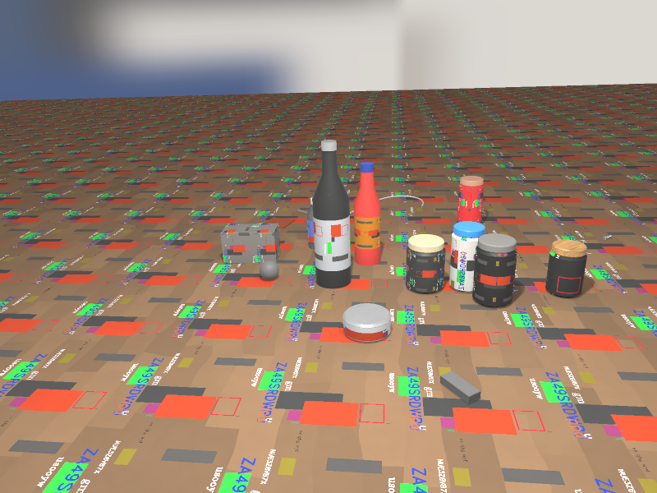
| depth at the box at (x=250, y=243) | 1.212 m. |
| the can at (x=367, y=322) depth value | 0.884 m. |
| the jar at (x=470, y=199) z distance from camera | 1.353 m. |
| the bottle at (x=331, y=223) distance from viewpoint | 1.037 m. |
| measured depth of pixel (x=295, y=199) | 1.729 m. |
